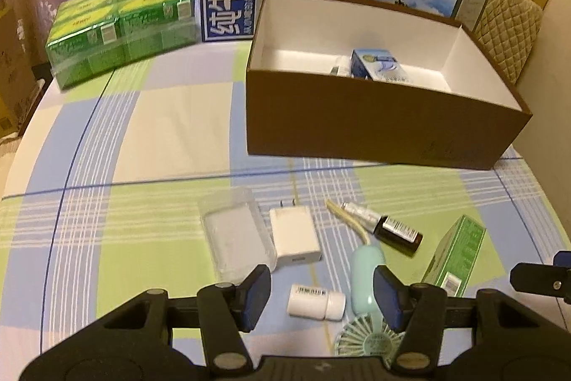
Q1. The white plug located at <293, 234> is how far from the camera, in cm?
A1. Around 28.4 cm.

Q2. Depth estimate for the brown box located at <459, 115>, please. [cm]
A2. About 31.8 cm.

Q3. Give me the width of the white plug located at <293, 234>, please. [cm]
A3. I'd say 3.9 cm.

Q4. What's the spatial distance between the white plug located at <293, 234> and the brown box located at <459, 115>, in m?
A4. Looks like 0.221 m.

